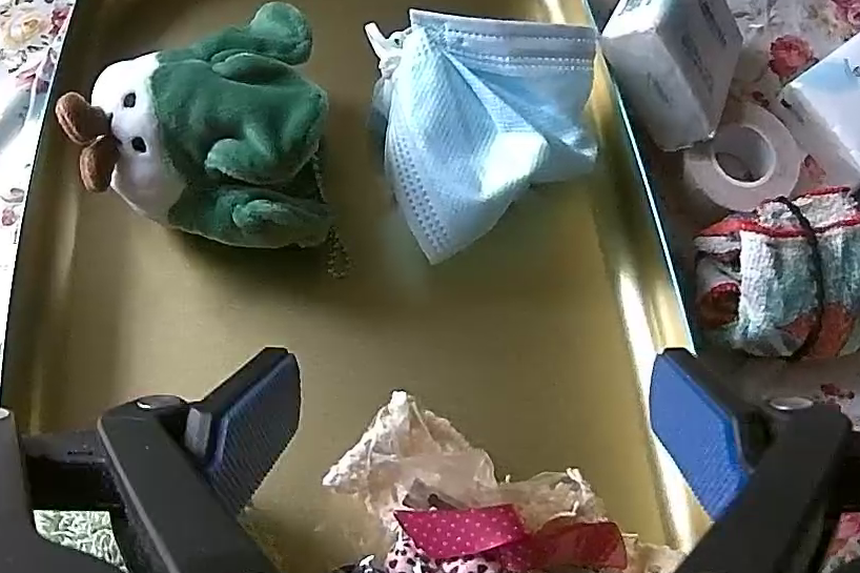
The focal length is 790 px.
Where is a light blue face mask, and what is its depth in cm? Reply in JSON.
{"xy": [482, 100], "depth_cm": 25.5}
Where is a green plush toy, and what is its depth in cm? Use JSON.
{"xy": [207, 134], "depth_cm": 22.3}
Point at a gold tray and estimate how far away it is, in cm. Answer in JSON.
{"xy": [534, 338], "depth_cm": 25.7}
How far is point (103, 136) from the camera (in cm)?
22.0
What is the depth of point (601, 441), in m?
0.24
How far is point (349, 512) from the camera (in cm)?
21.7
